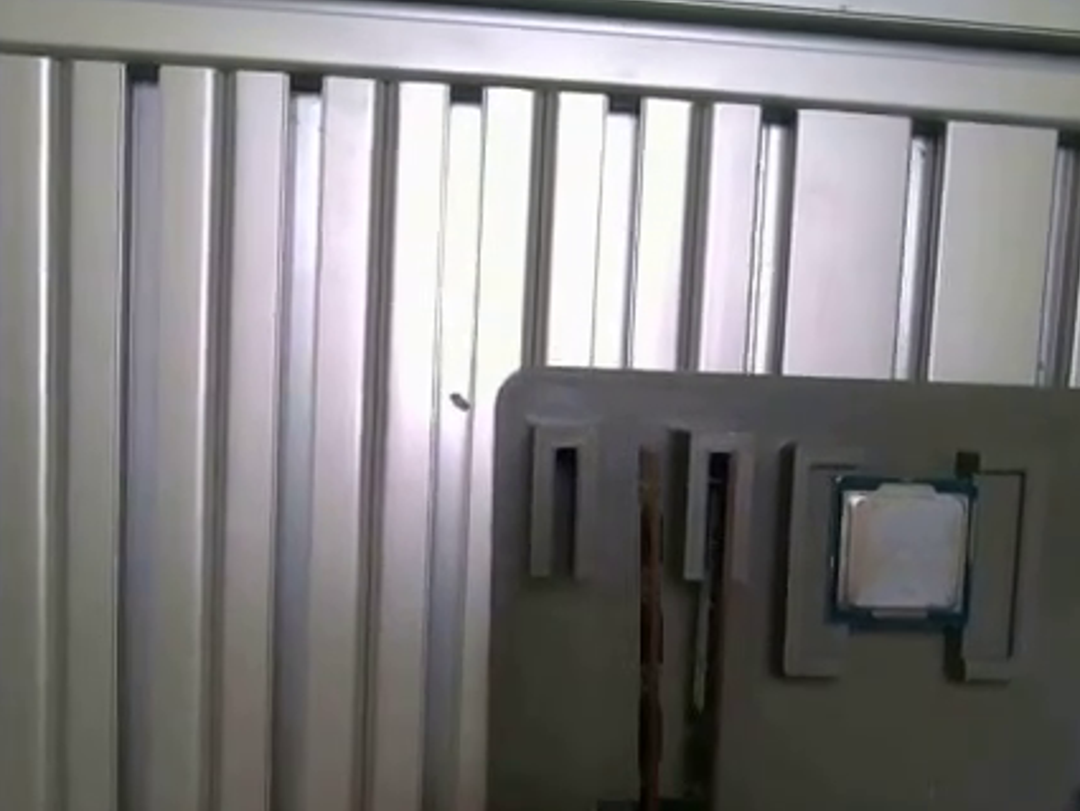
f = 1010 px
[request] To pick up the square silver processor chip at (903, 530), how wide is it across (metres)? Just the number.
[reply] 0.032
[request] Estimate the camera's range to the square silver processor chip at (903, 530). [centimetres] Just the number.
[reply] 24.7
